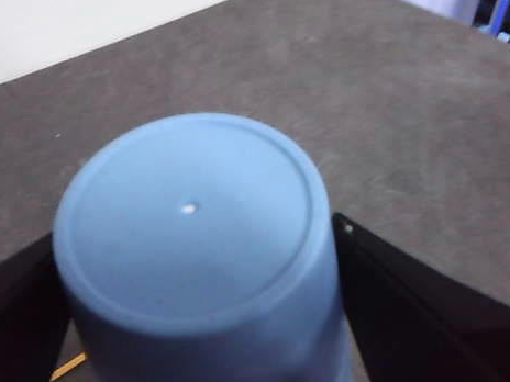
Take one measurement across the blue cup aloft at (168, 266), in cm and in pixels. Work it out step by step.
Actual span ≈ 5.2 cm
Edge pixels: (62, 281), (333, 244)
Apparent span = sqrt((333 - 62)^2 + (281 - 244)^2) = 274 px
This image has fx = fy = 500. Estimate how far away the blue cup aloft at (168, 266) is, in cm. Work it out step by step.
Distance from the camera = focal length * actual span / apparent span = 500 * 5.2 / 274 = 9.5 cm
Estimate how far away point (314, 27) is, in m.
0.738
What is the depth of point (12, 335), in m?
0.092
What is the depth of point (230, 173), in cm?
10.5
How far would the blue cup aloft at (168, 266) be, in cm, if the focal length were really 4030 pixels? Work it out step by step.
Distance from the camera = focal length * actual span / apparent span = 4030 * 5.2 / 274 = 76.5 cm
